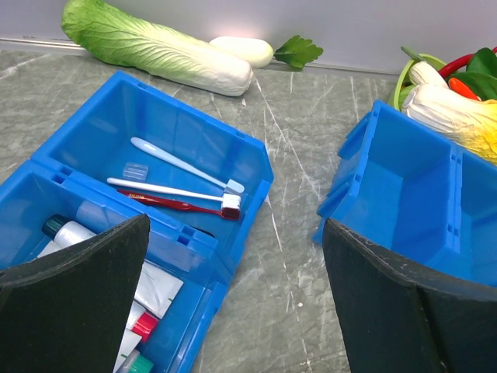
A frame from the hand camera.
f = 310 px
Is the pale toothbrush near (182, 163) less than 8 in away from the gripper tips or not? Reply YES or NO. NO.
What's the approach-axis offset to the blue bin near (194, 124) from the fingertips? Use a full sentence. Along the gripper's pointing direction, the blue bin near (194, 124) lies ahead of the fingertips by 0.228 m.
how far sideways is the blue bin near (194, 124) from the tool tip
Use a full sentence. To line the gripper up with the blue bin near (194, 124), it needs to move 0.065 m left.
